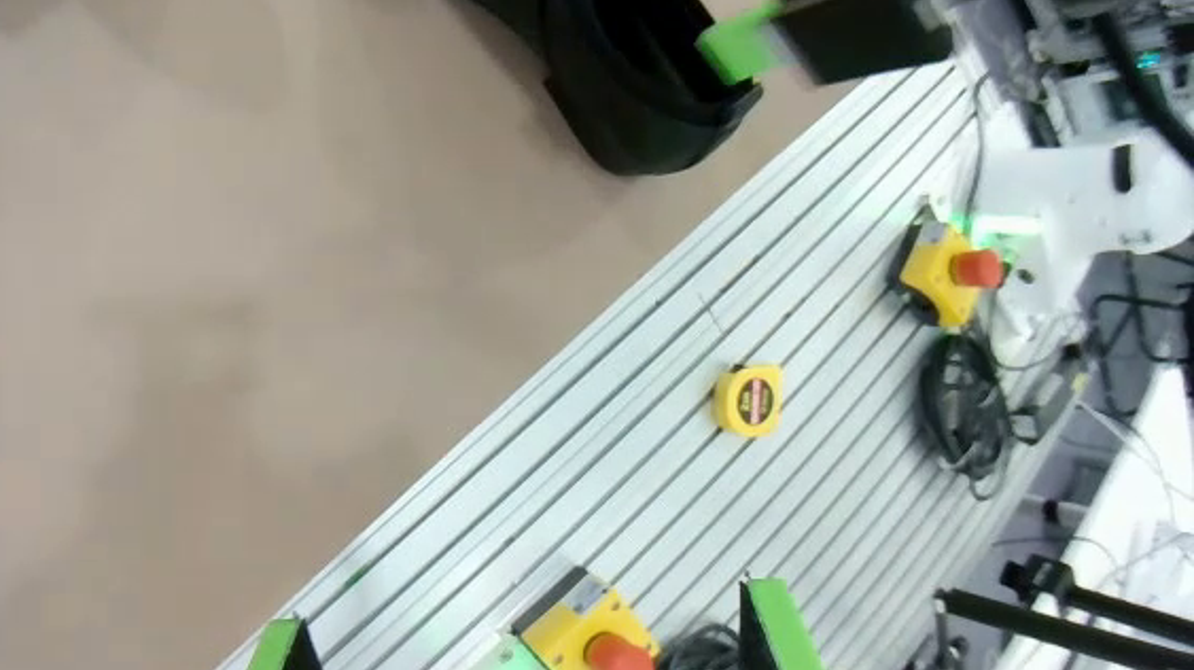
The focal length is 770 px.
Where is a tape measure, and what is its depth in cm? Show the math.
Pixel: (749, 391)
Edge pixels: (747, 367), (747, 435)
Size in the image = 435 - 367 = 68 px
True size ~ 5.6 cm
Depth = focal length * true size / size in the image = 770 * 5.6 / 68 = 63.4 cm
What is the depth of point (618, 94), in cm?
32.8
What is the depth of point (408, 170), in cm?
37.0
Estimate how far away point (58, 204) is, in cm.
30.4
